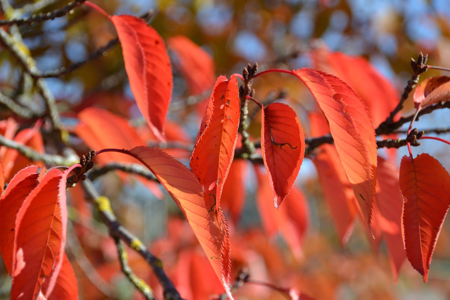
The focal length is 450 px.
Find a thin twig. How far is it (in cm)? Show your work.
Position in the image: (409, 87)
Endpoints: (382, 128), (426, 55)
Size in pixels = sqrt((426 - 382)**2 + (128 - 55)**2) = 85 px
Real size ~ 5.2 cm
Distance from the camera = focal length * real size / size in pixels = 450 * 5.2 / 85 = 27.5 cm
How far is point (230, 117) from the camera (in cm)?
23.7
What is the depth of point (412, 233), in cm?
24.6
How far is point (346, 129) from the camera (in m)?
0.235
